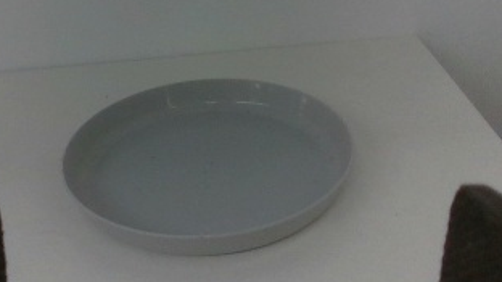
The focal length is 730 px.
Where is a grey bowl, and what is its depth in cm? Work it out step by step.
Position in the image: (209, 158)
Opposite edges: (63, 167), (348, 167)
Size in pixels = 348 − 63 = 285 px
Physical size ≈ 18.1 cm
Distance from the camera = focal length × physical size ÷ size in pixels = 730 × 18.1 ÷ 285 = 46.4 cm
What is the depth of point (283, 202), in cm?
44.3
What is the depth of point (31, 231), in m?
0.437
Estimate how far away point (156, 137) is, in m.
0.518
